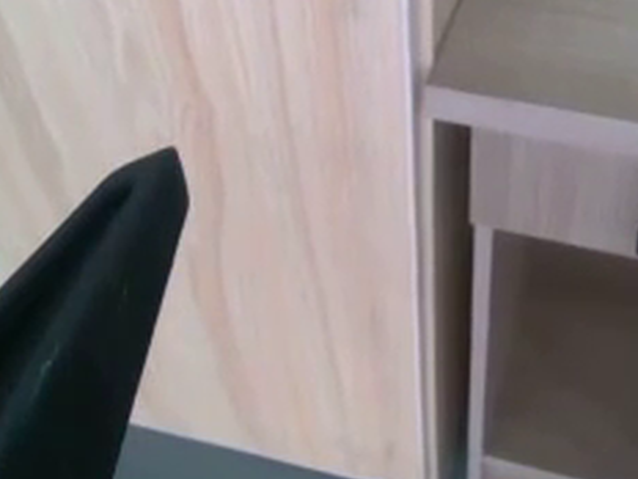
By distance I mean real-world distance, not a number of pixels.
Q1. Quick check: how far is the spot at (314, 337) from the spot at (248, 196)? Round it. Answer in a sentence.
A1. The distance is about 7 inches.

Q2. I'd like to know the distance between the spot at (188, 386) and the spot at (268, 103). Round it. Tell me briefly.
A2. Estimated: 17 inches.

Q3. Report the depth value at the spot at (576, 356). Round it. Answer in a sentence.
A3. It's 38 inches away.

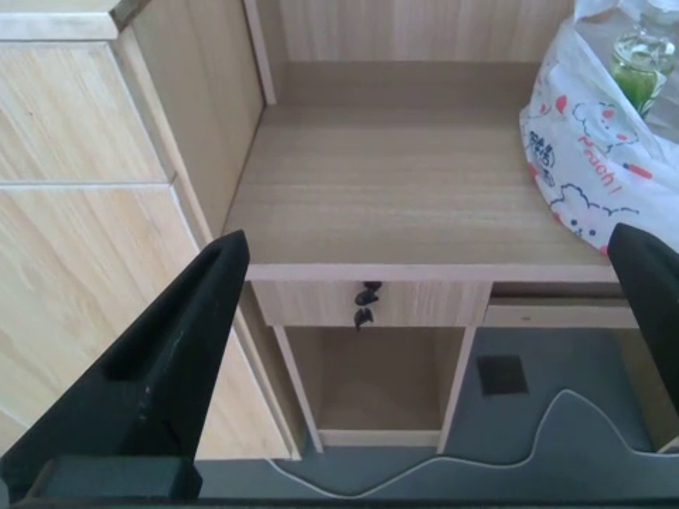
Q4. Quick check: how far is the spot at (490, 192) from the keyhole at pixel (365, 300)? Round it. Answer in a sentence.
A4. The distance is about 8 inches.

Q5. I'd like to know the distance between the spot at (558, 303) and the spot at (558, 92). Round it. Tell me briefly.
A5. Estimated: 9 inches.

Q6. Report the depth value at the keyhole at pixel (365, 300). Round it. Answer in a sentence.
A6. It's 20 inches away.

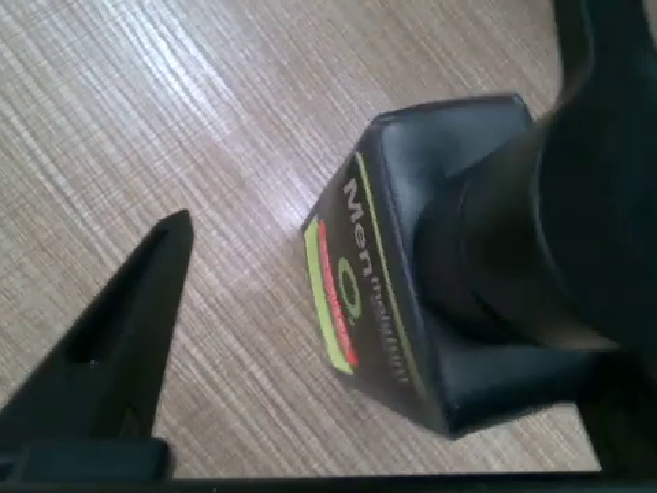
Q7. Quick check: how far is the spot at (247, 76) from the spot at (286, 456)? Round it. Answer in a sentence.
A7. The distance is about 6 inches.

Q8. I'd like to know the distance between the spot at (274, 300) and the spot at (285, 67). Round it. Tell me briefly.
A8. Estimated: 4 inches.

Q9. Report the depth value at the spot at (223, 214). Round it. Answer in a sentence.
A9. It's 7 inches away.

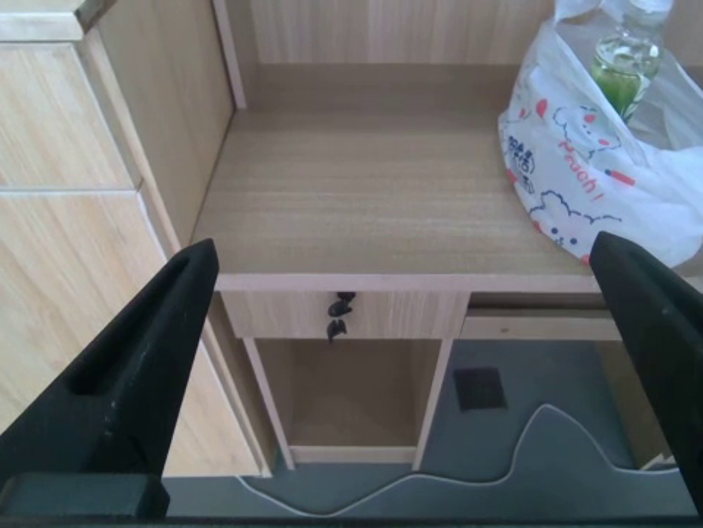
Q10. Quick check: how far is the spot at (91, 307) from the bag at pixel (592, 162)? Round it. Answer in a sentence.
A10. The distance is about 21 inches.

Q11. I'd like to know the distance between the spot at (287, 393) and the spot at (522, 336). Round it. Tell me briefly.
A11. Estimated: 18 inches.

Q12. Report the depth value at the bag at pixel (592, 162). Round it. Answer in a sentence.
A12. It's 17 inches away.

